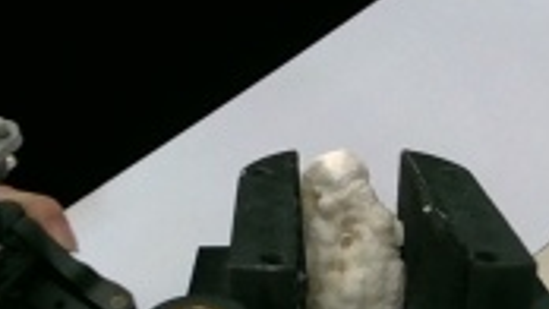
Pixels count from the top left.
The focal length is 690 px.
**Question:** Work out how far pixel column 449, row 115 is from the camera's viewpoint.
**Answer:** about 15 in

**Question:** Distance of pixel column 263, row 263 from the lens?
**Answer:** about 3 in

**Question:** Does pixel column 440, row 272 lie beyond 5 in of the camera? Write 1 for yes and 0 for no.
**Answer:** 0

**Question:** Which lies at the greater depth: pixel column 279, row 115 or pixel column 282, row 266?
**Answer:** pixel column 279, row 115

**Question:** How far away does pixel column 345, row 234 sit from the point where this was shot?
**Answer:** about 4 in

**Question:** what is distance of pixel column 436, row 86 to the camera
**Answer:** about 16 in

